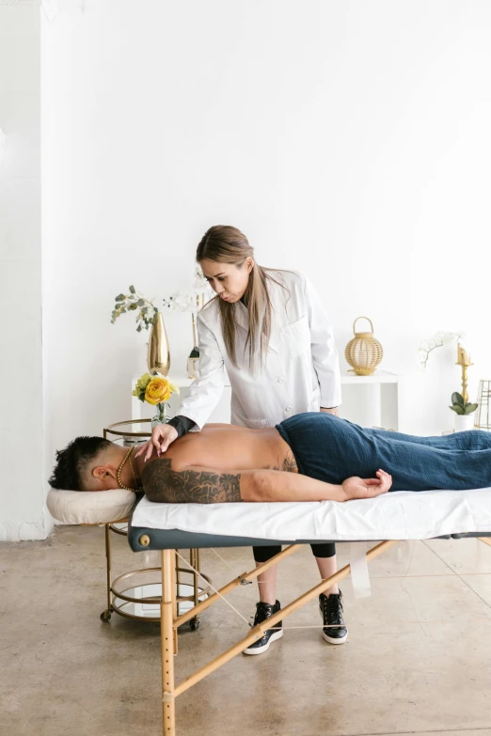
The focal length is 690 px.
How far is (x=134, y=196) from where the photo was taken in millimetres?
3557

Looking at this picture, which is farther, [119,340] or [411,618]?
[119,340]

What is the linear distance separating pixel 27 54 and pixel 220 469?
236 cm

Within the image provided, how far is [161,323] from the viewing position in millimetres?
3299

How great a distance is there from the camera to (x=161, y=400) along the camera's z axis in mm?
2430

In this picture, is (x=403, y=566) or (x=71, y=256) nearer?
(x=403, y=566)

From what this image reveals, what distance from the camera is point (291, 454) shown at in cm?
183

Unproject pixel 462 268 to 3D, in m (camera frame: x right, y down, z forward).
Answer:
(1.17, -0.54, 3.72)

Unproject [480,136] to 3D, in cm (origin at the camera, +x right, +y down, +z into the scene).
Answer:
(125, -124, 369)

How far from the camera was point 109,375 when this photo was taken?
359cm

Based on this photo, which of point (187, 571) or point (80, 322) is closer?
point (187, 571)

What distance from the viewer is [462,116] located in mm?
3680

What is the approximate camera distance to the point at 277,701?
183 cm

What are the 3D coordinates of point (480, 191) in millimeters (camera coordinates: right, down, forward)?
(1257, -947, 3703)

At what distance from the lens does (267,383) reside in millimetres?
2096

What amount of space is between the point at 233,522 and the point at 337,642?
834mm

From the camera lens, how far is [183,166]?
3.57 m

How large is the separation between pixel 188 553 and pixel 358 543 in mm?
1420

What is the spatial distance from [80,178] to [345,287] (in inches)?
58.3

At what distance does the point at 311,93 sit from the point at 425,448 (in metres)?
2.42

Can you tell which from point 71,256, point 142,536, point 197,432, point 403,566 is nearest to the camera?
point 142,536

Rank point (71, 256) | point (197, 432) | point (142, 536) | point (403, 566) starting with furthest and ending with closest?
point (71, 256) → point (403, 566) → point (197, 432) → point (142, 536)

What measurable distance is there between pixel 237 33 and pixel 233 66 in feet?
0.55
